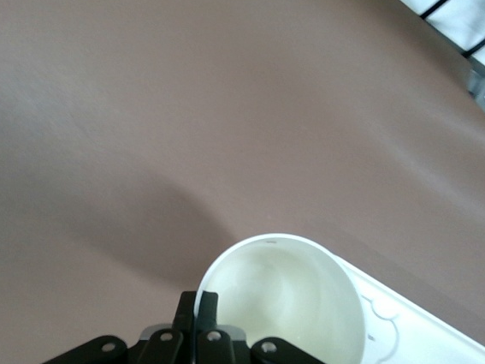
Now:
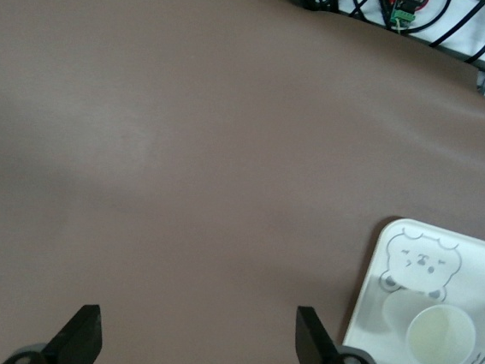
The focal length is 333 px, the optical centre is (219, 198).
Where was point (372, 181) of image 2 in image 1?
[295, 184]
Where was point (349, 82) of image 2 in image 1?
[294, 28]
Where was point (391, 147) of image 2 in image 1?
[333, 141]
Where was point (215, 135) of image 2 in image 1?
[65, 43]
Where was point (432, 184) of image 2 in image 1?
[381, 213]
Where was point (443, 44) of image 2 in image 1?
[434, 21]
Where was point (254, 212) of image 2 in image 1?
[94, 184]
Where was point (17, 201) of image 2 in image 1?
out of view
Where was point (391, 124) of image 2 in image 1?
[341, 107]
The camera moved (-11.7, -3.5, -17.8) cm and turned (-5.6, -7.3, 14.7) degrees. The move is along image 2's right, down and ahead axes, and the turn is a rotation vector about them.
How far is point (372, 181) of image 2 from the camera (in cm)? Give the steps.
In image 1: (295, 184)
Lens distortion: small
Corrected for the turn = (295, 184) rotated by (5.6, 7.3, -14.7) degrees = (331, 125)
Disparity in y = 125 − 181 = -56 px
Pixels from centre = 125 − 198 = -73 px
Depth = (focal length × move down − pixels from centre × move ahead) / disparity = (333 × (-3.5) − (-73) × (-17.8)) / (-56) = (-1165.5 − 1299.4) / (-56) = -2464.9 / (-56) = 44.0 cm
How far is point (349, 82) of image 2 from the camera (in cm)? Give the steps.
In image 1: (294, 28)
Lens distortion: small
Corrected for the turn = (294, 28) rotated by (5.6, 7.3, -14.7) degrees = (291, -42)
Disparity in y = -42 − 82 = -124 px
Pixels from centre = -42 − 198 = -240 px
Depth = (focal length × move down − pixels from centre × move ahead) / disparity = (333 × (-3.5) − (-240) × (-17.8)) / (-124) = (-1165.5 − 4272) / (-124) = -5437.5 / (-124) = 43.9 cm
